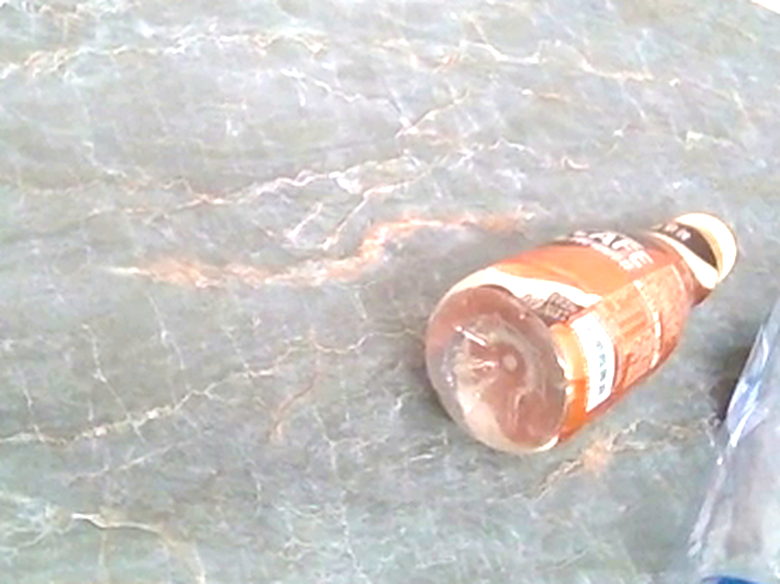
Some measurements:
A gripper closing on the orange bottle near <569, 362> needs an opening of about 5.4 centimeters.
